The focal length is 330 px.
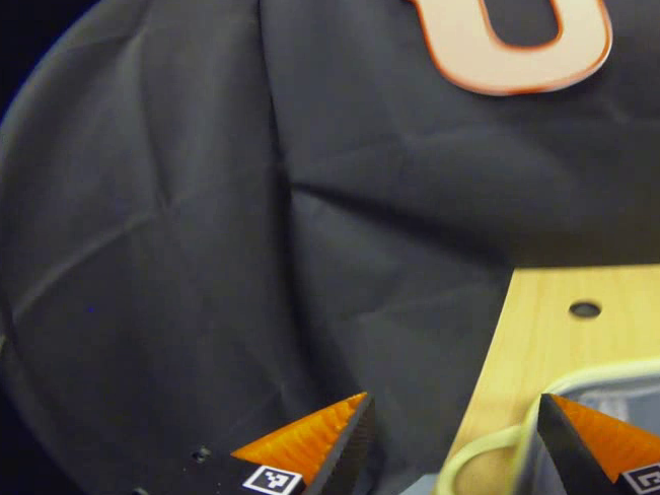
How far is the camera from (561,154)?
15.87 inches

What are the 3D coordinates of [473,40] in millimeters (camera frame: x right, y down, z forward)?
(176, -366, 367)

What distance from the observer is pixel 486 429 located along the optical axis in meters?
0.272

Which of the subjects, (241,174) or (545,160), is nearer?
(545,160)

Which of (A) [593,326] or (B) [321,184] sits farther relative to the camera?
(B) [321,184]

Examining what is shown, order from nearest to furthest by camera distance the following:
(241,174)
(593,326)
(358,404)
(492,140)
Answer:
(358,404) → (593,326) → (492,140) → (241,174)

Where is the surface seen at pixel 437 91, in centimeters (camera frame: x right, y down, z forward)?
(15.3, -29.6, 46.2)

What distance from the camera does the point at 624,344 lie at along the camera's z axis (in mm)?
286

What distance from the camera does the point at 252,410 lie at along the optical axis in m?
0.668

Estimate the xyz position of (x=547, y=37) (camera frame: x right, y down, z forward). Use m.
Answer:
(0.263, -0.360, 0.296)

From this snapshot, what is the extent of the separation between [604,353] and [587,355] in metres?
0.027

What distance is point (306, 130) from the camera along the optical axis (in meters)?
0.628

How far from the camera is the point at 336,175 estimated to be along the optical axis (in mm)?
650

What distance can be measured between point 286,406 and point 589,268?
0.779 metres

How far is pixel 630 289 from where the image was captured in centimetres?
37.7

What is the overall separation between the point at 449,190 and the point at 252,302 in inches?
18.64

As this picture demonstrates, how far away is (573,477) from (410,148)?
585 mm

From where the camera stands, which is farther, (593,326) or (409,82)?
(409,82)

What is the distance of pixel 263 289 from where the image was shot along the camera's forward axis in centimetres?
68.4

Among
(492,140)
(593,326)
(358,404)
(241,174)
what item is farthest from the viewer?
(241,174)

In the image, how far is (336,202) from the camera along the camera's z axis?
691 mm

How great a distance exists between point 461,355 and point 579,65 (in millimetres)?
714

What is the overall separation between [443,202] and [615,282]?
38.0cm
